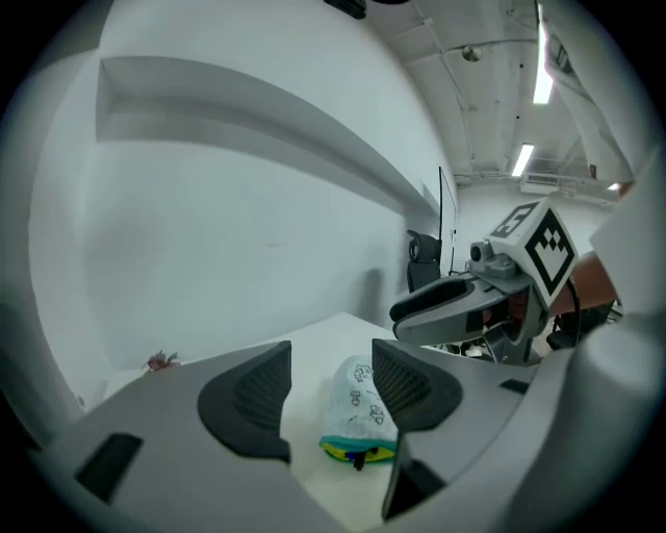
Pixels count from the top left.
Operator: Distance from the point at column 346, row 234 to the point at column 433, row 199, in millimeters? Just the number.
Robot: 1228
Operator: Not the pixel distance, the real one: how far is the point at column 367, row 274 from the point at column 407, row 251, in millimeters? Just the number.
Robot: 639
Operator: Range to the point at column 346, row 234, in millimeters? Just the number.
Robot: 730
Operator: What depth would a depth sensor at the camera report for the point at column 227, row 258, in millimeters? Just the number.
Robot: 402
